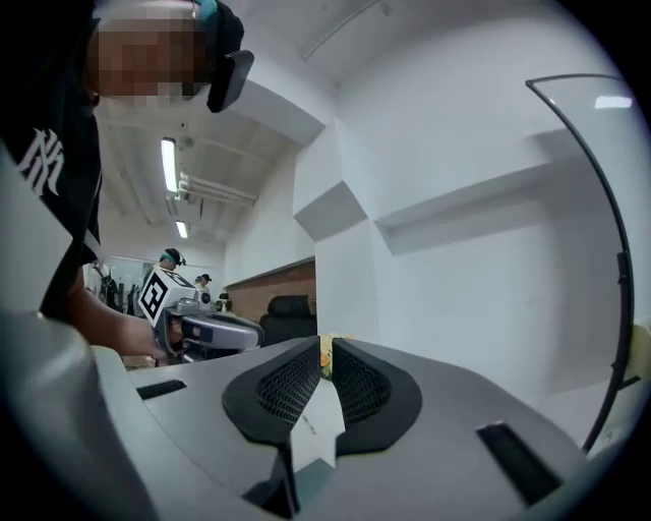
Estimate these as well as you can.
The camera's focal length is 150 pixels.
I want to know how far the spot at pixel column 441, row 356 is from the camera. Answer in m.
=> The camera is 0.411 m from the spot at pixel column 441, row 356.
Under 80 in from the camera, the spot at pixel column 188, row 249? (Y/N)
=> N.
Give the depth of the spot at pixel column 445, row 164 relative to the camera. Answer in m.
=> Looks like 0.357 m.
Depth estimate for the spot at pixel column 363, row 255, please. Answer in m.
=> Maybe 0.559 m.
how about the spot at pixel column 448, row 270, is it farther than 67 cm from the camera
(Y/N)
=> N.
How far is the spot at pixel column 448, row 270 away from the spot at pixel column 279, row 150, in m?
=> Estimated: 1.839 m.
